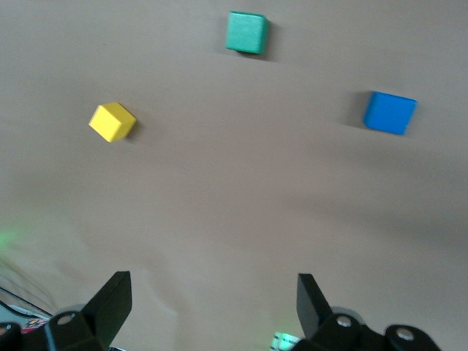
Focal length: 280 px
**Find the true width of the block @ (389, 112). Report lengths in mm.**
57

